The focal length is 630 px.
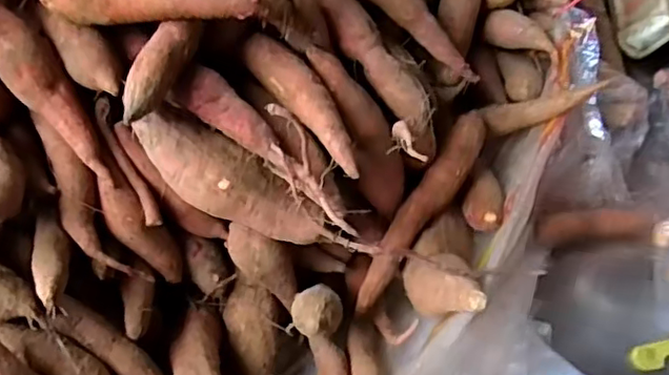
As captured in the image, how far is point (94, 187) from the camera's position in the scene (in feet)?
1.316

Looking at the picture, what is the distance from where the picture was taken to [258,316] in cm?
44.2

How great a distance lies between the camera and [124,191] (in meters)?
0.404

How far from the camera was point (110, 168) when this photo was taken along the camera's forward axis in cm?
40.1

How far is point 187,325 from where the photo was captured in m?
0.427

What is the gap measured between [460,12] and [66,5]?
0.315 m

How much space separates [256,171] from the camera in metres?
0.403

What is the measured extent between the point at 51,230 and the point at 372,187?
0.227 meters

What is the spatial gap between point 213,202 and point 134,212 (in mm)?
57

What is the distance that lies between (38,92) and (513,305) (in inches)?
14.13

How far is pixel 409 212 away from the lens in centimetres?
47.4

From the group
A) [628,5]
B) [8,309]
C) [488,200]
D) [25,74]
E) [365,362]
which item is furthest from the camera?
[628,5]

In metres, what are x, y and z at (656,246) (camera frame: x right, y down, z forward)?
(0.250, 0.048, 0.516)

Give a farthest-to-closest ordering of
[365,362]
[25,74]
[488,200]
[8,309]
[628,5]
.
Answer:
[628,5] > [488,200] > [365,362] > [25,74] > [8,309]

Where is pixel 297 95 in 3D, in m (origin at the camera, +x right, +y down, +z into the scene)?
(-0.025, -0.060, 0.416)

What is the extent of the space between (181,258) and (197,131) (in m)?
0.096

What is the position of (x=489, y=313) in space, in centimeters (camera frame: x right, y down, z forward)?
(10.7, 8.8, 44.3)

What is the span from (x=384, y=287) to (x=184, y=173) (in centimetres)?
17.1

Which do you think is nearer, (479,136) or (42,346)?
(42,346)

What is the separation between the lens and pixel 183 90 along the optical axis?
15.71 inches

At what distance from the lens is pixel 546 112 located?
1.683 feet

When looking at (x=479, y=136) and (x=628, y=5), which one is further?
(x=628, y=5)

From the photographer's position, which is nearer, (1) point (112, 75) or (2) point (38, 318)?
(2) point (38, 318)
